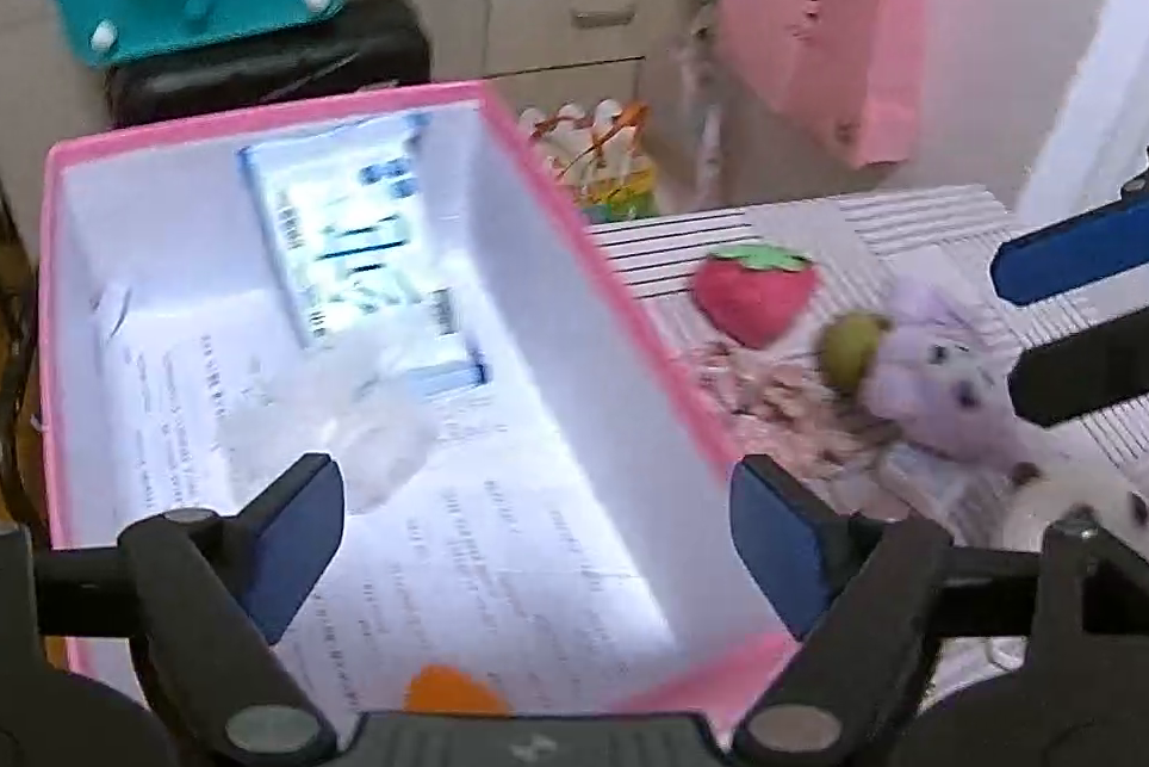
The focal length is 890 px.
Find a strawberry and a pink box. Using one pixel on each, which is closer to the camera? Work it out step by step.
Strawberry: pixel (751, 288), depth ≈ 43.2 cm
Pink box: pixel (559, 557), depth ≈ 34.4 cm
Compare the depths: 34.4 < 43.2
Answer: pink box
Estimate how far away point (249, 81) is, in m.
0.862
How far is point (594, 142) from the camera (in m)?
1.283
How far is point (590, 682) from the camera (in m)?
0.303
